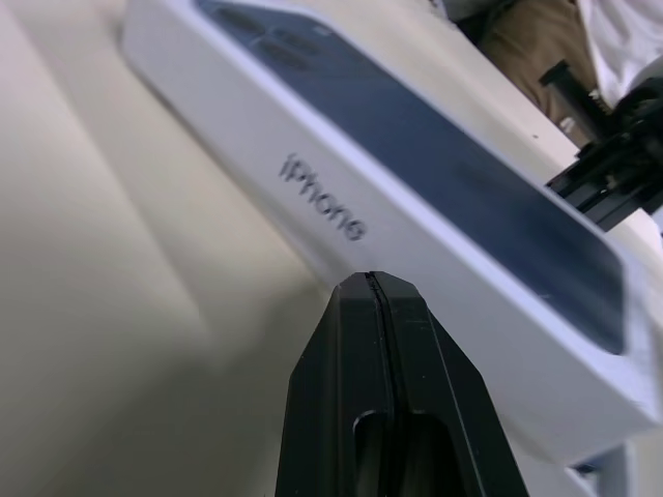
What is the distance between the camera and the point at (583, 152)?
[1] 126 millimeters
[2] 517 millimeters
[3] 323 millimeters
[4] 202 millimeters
4
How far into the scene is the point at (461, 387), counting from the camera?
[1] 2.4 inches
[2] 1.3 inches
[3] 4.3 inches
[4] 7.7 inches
1
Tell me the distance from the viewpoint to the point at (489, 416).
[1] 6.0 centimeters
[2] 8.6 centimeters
1
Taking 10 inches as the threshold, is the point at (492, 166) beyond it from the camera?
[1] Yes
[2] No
2
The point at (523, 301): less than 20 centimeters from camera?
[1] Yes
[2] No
1
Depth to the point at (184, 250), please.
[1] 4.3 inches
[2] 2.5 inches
1
